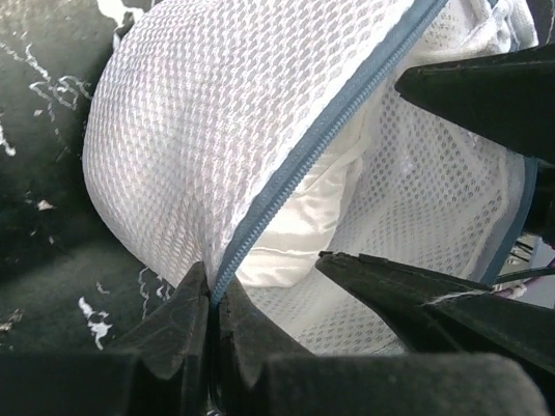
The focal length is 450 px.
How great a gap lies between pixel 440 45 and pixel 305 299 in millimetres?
128

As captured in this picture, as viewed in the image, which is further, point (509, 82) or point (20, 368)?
point (509, 82)

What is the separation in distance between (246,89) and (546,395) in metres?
0.117

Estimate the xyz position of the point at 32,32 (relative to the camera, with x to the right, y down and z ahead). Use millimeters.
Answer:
(-107, -77, 185)

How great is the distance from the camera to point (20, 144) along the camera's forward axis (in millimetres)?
190

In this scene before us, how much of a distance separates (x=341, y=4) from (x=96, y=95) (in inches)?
4.50

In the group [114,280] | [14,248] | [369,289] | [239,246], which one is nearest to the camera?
[239,246]

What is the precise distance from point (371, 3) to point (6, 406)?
12.0 cm

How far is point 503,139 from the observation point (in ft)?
0.648

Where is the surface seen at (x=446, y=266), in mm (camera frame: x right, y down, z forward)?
(78, 27, 220)

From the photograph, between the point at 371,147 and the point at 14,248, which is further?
the point at 371,147

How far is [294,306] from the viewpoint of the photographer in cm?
22.8

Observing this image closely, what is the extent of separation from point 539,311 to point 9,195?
0.204 meters

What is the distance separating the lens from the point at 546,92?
17.0 centimetres

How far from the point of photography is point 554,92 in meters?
0.169

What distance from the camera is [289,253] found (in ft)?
0.755

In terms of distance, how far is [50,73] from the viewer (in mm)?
192

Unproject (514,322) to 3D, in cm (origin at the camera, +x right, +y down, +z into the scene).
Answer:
(6.2, 3.0, 12.5)

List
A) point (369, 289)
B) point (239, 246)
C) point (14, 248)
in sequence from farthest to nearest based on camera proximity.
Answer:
1. point (14, 248)
2. point (369, 289)
3. point (239, 246)

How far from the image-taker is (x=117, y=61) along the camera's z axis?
0.598 feet

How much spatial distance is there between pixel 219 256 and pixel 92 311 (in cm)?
14.7

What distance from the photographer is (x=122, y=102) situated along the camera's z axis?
16.8 cm
